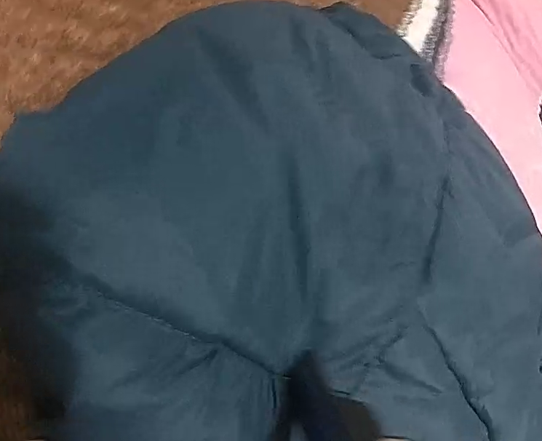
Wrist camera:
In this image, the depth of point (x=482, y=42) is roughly 66.6 cm.
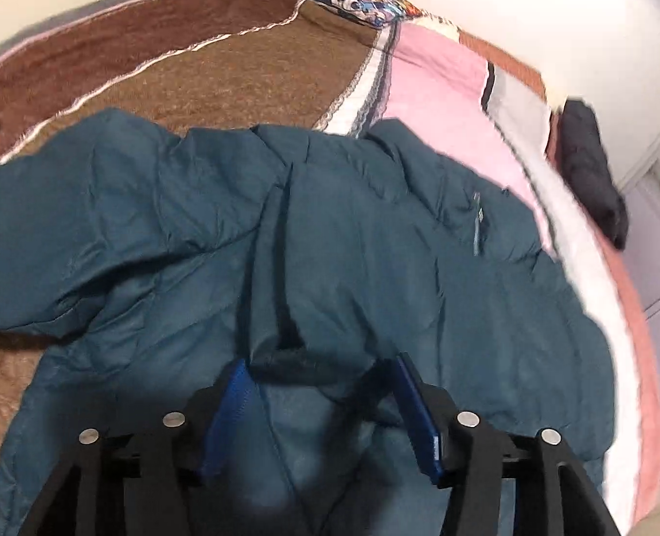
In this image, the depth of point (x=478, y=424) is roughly 6.7 cm.
